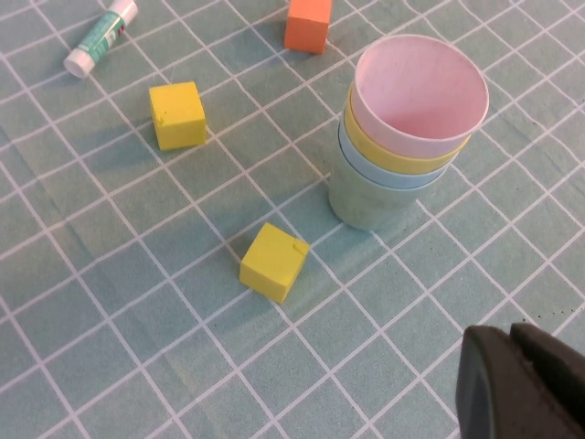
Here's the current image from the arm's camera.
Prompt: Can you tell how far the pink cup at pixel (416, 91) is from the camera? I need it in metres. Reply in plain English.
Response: It's 0.359 meters away.

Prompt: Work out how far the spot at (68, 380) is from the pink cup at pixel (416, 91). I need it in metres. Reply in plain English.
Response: Approximately 0.288 meters.

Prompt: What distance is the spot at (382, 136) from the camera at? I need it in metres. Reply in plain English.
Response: Around 0.315 meters.

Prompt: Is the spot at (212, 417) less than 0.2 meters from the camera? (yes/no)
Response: No

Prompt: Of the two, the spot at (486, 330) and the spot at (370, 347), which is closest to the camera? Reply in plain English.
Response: The spot at (486, 330) is in front.

